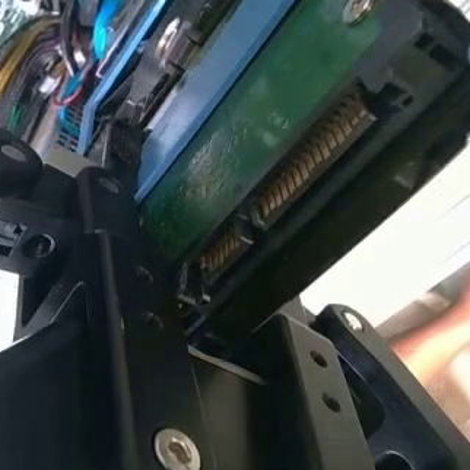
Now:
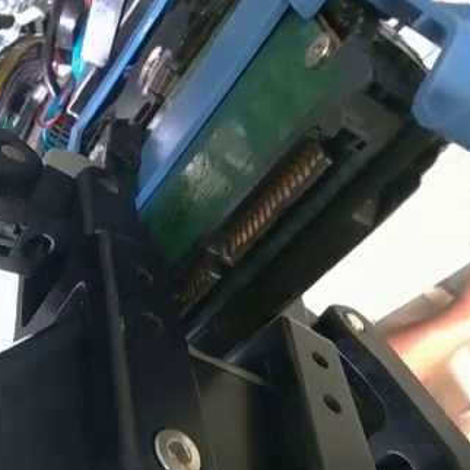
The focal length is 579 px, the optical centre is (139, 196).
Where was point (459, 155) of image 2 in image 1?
hidden
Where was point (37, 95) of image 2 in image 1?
[44, 88]
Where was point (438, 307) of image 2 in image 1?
[434, 312]
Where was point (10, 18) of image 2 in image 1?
out of view
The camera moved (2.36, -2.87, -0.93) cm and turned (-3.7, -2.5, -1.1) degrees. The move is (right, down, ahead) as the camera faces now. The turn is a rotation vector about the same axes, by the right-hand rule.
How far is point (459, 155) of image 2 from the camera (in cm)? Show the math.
In image 1: hidden, so can't triangulate
Estimated depth ~ 41.1 cm
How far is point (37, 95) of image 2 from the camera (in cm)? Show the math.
In image 1: (44, 88)
Lens distortion: small
Corrected for the turn = (44, 88) rotated by (3.7, 2.5, 1.1) degrees = (71, 48)
Parallax in y = 48 - 95 = -47 px
Pixels from centre = 48 - 196 = -148 px
Depth = (focal length * move down - pixels from centre * move ahead) / parallax = (579 * (-2.87) - (-148) * (-0.93)) / (-47) = (-1661.73 - 137.64) / (-47) = -1799.37 / (-47) = 38.3 cm
